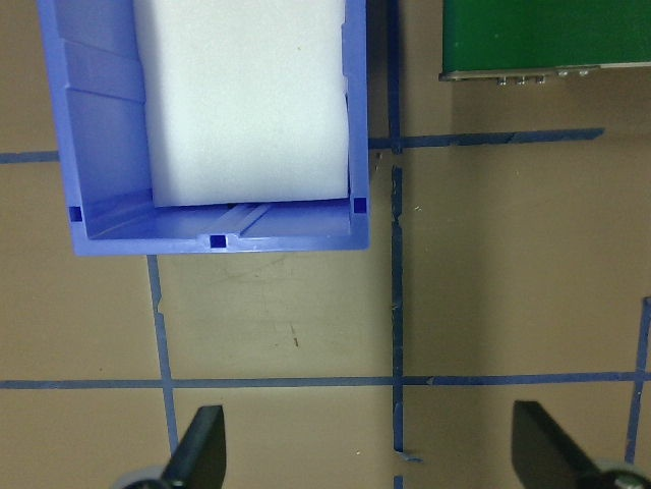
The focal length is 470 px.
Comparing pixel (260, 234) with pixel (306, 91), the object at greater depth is pixel (306, 91).
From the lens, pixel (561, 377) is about 0.469 m away.
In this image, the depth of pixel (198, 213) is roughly 0.401 m.
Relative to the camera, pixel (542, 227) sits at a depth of 0.436 m.
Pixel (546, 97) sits 0.409 m from the camera.
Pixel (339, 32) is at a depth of 0.379 m.
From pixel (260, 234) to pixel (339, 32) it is 0.184 m.
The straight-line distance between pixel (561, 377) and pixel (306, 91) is 0.369 m.
